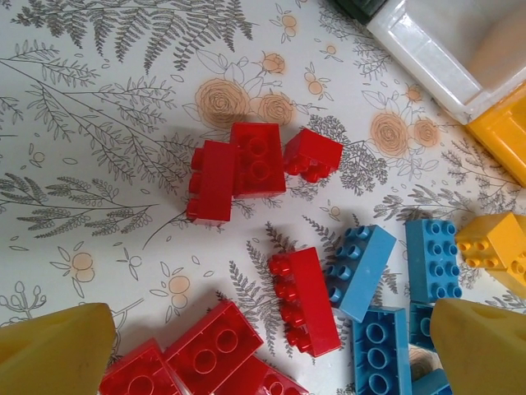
Query: If a cover slid in from the right edge of the image, would the chunky orange plastic block at (491, 240) be hidden after or before the small blue plastic brick at (353, 277)?
Result: Before
Query: If the left and right halves of the photo were swapped, would the chunky orange plastic block at (491, 240) end up in the left half?
Result: Yes
Query: Would tapping the small blue plastic brick at (353, 277) from the left move it closer to the middle of the image?
Result: No
